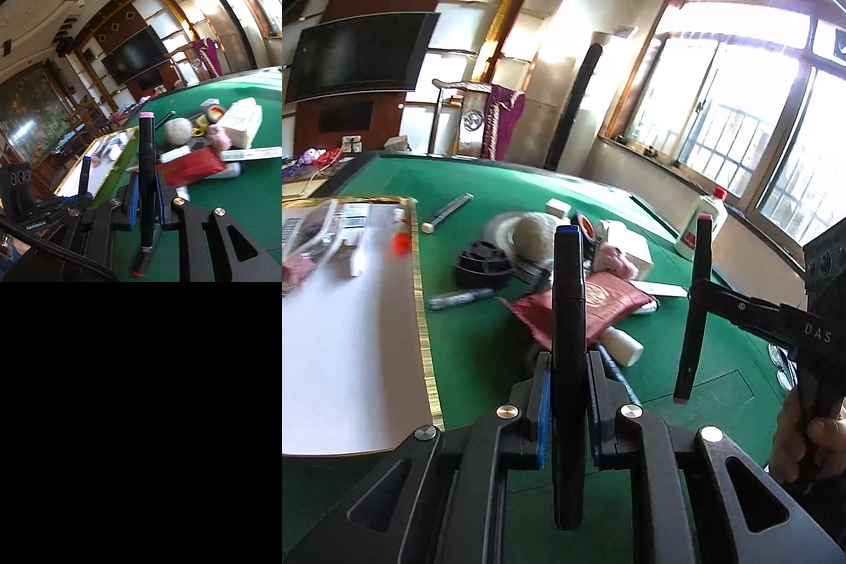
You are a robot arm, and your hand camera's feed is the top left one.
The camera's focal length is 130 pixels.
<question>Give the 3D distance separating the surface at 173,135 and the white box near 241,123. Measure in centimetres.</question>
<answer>distance from the surface at 173,135 to the white box near 241,123 is roughly 14.2cm</answer>
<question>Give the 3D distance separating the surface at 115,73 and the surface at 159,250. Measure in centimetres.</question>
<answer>distance from the surface at 115,73 to the surface at 159,250 is roughly 269.1cm</answer>
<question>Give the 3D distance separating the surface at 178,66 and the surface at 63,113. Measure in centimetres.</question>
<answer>distance from the surface at 178,66 to the surface at 63,113 is roughly 290.6cm</answer>
